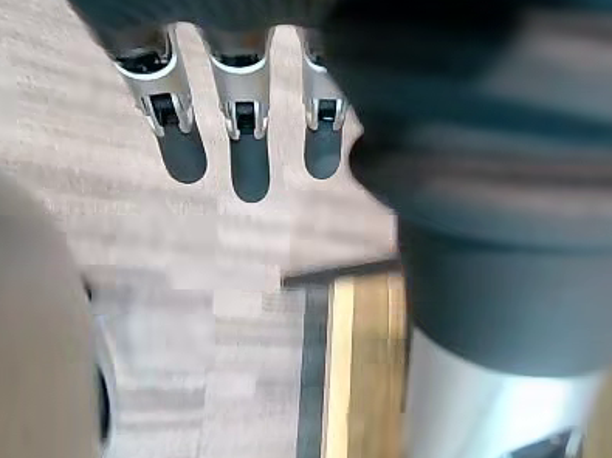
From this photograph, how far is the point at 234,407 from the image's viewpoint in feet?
1.92

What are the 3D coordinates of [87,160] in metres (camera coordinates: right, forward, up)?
(-0.256, 0.534, 0.081)

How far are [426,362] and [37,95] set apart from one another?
0.58 m

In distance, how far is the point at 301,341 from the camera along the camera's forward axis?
25.69 inches

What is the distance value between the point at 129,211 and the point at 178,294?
0.12 m

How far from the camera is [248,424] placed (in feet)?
1.93

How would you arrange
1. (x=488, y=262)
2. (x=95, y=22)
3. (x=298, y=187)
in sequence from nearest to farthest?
(x=488, y=262)
(x=95, y=22)
(x=298, y=187)

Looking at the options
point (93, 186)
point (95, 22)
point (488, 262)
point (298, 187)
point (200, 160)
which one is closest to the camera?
point (488, 262)

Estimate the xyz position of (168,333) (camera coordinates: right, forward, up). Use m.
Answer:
(-0.169, 0.553, -0.128)

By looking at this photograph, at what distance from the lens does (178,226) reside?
1.910 ft

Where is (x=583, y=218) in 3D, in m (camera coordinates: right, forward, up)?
(0.028, 0.048, 0.001)

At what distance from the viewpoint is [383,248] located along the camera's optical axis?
2.488ft

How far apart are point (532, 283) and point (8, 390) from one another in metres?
0.14

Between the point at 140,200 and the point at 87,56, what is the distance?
0.18 m

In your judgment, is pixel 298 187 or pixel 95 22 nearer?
pixel 95 22

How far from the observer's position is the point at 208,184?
2.014 ft

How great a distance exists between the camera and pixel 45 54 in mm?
528

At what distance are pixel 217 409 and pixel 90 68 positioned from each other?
444 millimetres

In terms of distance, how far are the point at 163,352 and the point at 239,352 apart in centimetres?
10.1

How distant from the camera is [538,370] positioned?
0.188ft

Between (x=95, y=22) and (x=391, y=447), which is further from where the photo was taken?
(x=391, y=447)

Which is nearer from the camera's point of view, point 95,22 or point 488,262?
point 488,262

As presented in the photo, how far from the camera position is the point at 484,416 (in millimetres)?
63
